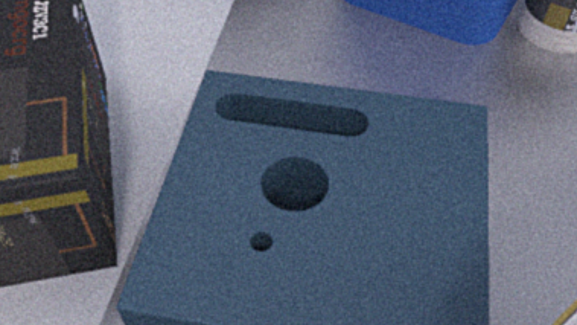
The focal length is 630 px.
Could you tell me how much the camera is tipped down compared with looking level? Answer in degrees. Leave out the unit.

51

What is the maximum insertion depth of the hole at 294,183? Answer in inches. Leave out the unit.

1

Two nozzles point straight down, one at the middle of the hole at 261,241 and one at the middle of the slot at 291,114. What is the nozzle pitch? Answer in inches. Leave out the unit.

3

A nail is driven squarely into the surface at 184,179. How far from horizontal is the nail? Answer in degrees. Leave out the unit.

90

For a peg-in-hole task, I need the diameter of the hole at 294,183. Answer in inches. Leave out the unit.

1

